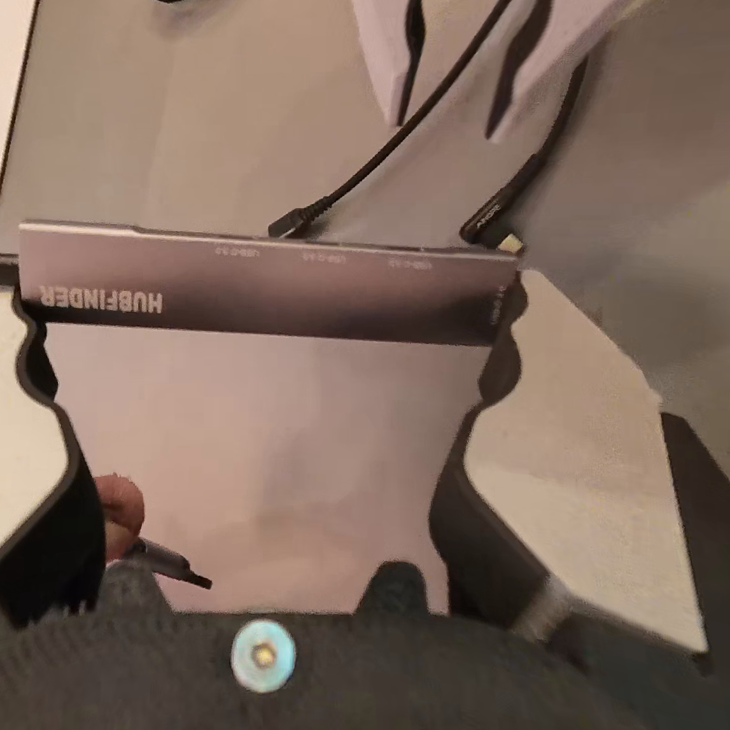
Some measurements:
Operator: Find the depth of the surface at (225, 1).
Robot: Around 23.4 cm
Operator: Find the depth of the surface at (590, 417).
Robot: Around 8.9 cm
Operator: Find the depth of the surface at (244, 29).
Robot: Around 23.2 cm
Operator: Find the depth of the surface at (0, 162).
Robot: Around 27.5 cm
